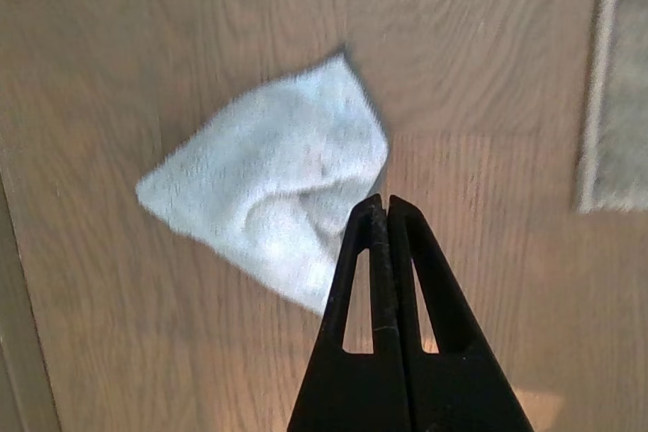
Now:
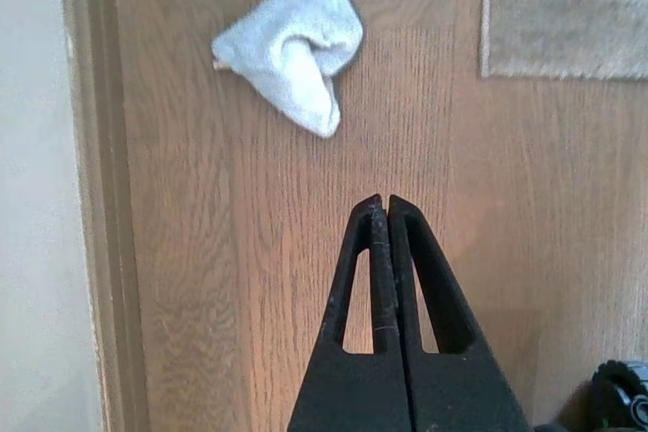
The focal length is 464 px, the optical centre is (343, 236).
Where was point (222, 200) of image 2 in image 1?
[181, 380]
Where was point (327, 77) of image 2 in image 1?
[327, 237]
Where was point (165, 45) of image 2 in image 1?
[72, 169]
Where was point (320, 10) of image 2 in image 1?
[314, 126]
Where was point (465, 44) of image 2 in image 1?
[555, 158]
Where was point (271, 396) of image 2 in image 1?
out of view
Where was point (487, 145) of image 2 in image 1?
[578, 305]
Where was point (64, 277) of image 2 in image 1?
out of view
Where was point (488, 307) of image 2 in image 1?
out of view
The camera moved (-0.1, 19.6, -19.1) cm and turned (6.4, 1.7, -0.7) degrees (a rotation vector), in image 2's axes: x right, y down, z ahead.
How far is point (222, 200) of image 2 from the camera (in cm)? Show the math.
Same point in image 1: (181, 380)
Lens distortion: small
Without the rotation = (181, 380) rotated by (-6.4, -1.7, 0.7) degrees = (156, 439)
Shift in y = 439 - 200 = 239 px
Pixels from centre = 439 - 236 = 203 px
Depth = (focal length × move down - pixels from centre × move ahead) / shift = (464 × 19.6 - 203 × (-19.1)) / 239 = (9094.4 - (-3877.3)) / 239 = 12971.7 / 239 = 54.3 cm
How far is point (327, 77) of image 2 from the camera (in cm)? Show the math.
Same point in image 1: (327, 237)
Lens distortion: small
Without the rotation = (327, 237) rotated by (-6.4, -1.7, 0.7) degrees = (313, 289)
Shift in y = 289 - 77 = 212 px
Pixels from centre = 289 - 236 = 53 px
Depth = (focal length × move down - pixels from centre × move ahead) / shift = (464 × 19.6 - 53 × (-19.1)) / 212 = (9094.4 - (-1012.3)) / 212 = 10106.7 / 212 = 47.7 cm
